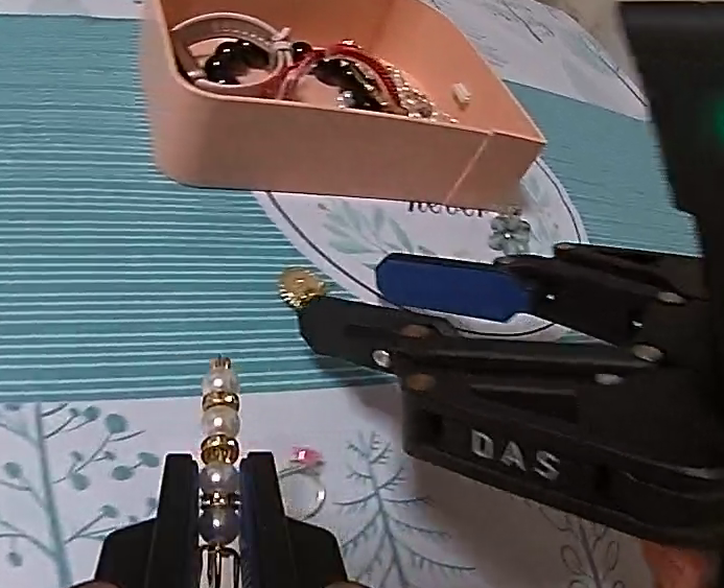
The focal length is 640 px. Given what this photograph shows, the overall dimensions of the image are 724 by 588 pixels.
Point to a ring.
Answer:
(307, 481)

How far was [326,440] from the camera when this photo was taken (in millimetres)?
208

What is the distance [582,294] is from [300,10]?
9.10 inches

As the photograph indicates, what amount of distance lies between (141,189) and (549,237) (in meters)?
0.21

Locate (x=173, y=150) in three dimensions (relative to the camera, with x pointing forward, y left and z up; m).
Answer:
(0.240, 0.072, 0.057)

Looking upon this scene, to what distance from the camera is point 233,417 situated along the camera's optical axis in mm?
125

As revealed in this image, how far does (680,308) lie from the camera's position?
0.556ft

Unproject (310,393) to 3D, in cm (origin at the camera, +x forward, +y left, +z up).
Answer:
(21.6, 1.7, -3.4)

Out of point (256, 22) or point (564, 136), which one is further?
point (564, 136)

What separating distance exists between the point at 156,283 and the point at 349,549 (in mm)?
112

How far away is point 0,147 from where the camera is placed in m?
0.22

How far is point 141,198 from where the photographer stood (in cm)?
23.7

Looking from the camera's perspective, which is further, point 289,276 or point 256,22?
point 256,22

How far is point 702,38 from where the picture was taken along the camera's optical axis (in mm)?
97

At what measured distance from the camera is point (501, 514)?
0.720ft

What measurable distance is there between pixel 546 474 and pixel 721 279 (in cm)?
5.2

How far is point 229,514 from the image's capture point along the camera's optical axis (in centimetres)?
11.2

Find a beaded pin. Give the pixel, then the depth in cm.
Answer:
(219, 440), 12.1 cm

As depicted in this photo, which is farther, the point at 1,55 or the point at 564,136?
the point at 564,136
